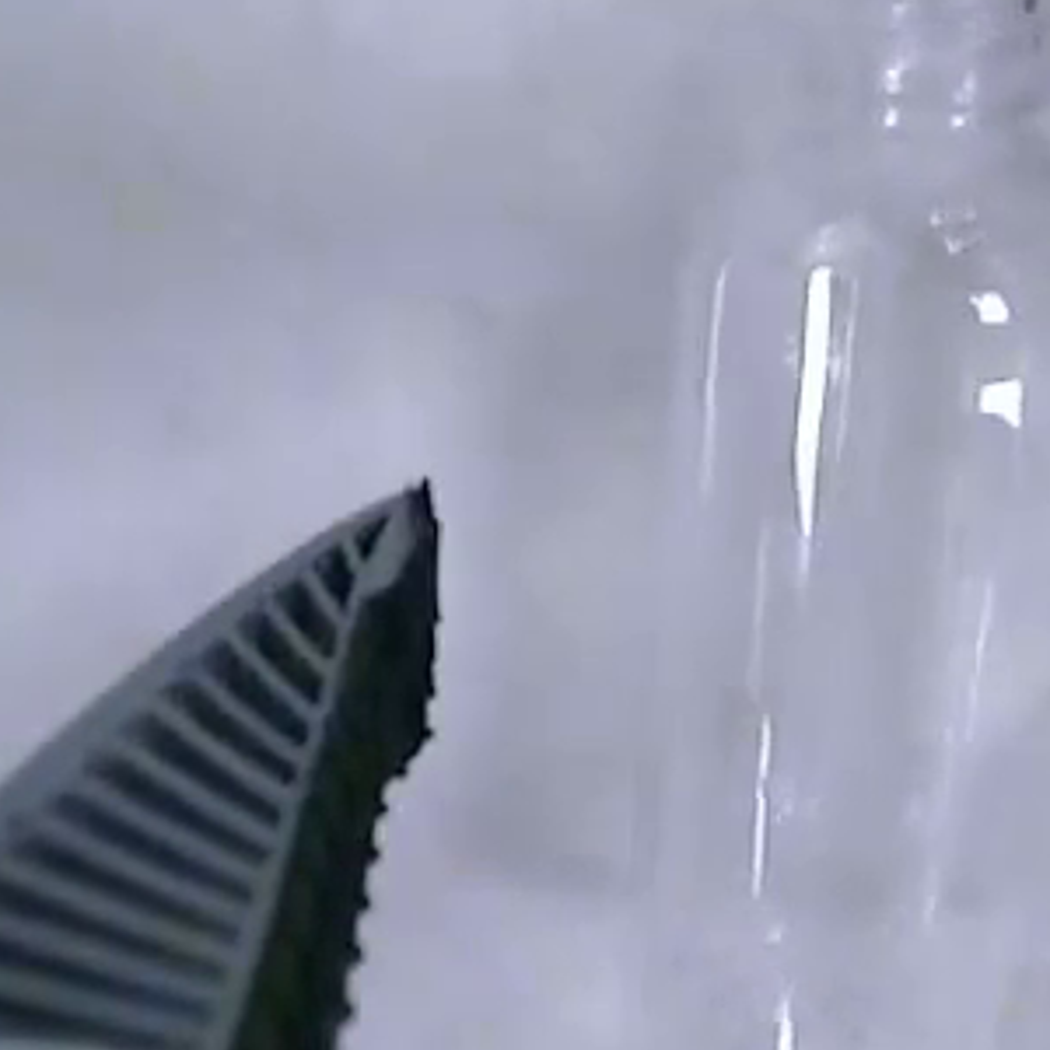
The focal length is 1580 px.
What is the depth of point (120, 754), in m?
0.100
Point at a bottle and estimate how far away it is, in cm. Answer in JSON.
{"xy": [855, 495], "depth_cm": 16.7}
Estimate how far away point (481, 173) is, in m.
0.160
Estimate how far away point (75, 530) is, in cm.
17.0
